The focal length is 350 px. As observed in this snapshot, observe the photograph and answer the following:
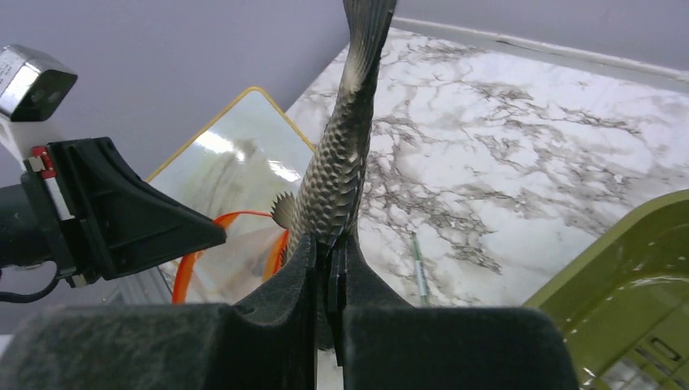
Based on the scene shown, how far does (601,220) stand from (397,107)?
14.26 inches

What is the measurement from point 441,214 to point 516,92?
0.772 feet

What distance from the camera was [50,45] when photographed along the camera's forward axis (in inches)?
20.29

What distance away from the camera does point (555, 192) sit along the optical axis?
1.478ft

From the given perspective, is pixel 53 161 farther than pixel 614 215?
No

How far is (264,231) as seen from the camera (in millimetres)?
576

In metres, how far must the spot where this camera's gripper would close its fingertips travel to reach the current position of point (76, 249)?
0.198

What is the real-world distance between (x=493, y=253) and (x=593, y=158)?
7.06 inches

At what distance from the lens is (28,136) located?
224 mm

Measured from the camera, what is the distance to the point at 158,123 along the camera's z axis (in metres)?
0.660

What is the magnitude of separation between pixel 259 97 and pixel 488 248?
40.2 centimetres

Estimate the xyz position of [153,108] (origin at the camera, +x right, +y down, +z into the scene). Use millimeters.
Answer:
(-356, -164, 643)

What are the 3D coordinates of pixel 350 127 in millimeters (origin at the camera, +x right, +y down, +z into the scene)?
(1, -24, 119)

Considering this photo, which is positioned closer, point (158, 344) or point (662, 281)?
point (158, 344)

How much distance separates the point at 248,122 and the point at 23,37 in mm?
326

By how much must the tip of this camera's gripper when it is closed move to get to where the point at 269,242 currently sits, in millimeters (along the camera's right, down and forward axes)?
(-121, 56, 429)

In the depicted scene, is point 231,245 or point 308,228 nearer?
point 308,228

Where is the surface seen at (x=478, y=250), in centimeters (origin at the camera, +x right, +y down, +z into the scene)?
(17.1, 6.9, 45.8)

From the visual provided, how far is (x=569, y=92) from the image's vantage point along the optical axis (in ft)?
1.673

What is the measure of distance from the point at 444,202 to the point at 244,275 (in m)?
0.342

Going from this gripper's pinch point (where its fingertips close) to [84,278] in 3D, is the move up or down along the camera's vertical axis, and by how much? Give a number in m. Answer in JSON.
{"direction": "down", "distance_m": 0.035}

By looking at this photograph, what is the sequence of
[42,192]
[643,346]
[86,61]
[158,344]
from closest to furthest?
[158,344] < [42,192] < [643,346] < [86,61]

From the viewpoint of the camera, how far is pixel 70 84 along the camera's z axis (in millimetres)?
242

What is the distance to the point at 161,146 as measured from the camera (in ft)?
2.239

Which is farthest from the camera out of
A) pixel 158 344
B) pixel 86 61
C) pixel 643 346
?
pixel 86 61

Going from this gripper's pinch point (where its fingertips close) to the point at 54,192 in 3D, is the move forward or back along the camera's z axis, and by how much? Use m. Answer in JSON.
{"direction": "forward", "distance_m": 0.077}

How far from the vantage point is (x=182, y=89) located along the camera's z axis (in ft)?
2.166
